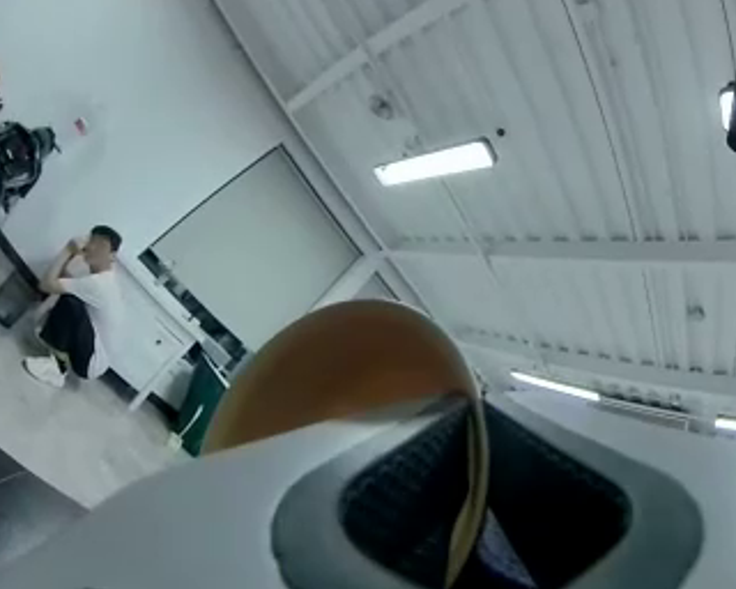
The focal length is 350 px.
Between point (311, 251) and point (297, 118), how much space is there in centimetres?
142.5

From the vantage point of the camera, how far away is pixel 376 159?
318.4cm

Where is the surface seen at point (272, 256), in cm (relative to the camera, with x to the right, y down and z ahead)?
(-99.4, -37.4, 368.9)

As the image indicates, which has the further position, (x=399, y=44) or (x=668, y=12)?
(x=399, y=44)

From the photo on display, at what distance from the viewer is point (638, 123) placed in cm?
132.4

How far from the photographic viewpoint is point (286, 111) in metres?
3.187

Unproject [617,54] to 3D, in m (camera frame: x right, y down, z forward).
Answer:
(1.169, -1.159, 1.136)

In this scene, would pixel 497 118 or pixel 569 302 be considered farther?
pixel 569 302

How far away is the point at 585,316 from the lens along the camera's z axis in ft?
9.459

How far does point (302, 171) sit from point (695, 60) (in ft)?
11.607

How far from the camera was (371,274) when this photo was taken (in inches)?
169.03

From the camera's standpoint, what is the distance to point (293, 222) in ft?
12.281

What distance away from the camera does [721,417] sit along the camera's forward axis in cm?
223.4

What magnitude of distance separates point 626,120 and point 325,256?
327.7 centimetres

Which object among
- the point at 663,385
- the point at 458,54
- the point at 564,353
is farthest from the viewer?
the point at 564,353

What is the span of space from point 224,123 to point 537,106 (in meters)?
2.834

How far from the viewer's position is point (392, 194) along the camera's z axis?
11.392 ft

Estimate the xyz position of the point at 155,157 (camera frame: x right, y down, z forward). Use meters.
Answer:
(-1.915, -1.096, 2.829)

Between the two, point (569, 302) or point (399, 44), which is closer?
point (399, 44)

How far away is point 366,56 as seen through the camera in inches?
80.85

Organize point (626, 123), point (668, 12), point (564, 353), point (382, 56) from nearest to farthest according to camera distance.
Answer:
point (668, 12) < point (626, 123) < point (382, 56) < point (564, 353)

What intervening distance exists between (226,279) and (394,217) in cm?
184.1

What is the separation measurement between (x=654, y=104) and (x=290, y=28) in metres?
2.910
